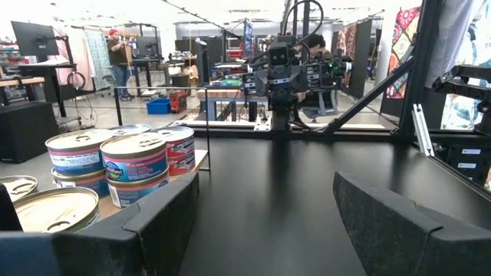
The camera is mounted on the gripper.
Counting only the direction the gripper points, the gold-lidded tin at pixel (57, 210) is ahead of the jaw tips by 3.9 in.
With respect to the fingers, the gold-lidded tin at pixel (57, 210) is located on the left.
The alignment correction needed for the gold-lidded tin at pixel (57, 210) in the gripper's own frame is 7.5 in to the left and 3.4 in down.
